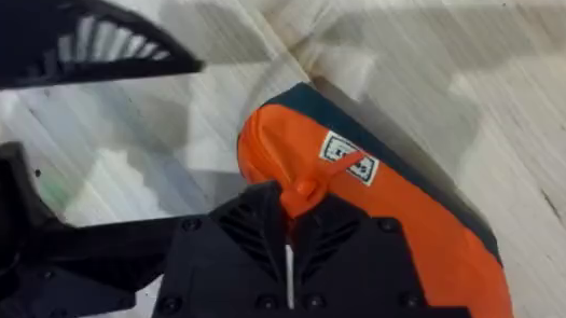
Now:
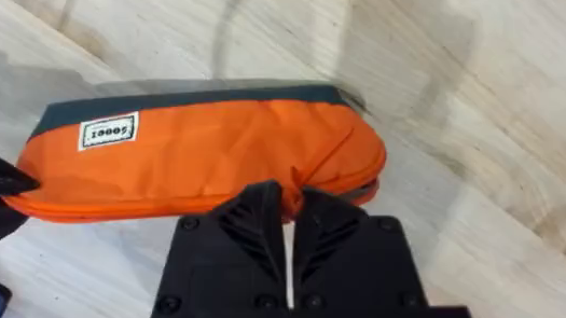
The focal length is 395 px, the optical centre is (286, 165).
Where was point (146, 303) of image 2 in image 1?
out of view
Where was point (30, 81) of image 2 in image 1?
[239, 93]
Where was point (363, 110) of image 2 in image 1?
[554, 213]
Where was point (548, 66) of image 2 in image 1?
out of view
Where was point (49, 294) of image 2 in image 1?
[144, 296]
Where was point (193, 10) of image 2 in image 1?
[432, 79]
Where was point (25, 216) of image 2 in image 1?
hidden
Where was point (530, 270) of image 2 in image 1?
out of view
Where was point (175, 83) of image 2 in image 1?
[381, 136]
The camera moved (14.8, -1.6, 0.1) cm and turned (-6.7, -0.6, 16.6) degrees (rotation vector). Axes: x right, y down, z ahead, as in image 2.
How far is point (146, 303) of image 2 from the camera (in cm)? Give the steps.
In image 1: out of view, so can't triangulate
Estimated depth ≈ 40.6 cm
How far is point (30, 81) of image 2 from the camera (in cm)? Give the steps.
In image 1: (239, 93)
Lens distortion: small
Without the rotation = (239, 93) rotated by (6.7, 0.6, -16.6) degrees = (216, 61)
Shift in x = 216 - 30 = 186 px
Pixels from centre = 216 - 286 = -70 px
Depth = (focal length * move right - pixels from centre * move ahead) / shift = (395 * 14.8 - (-70) * 0.1) / 186 = (5846 - (-7)) / 186 = 5853 / 186 = 31.5 cm
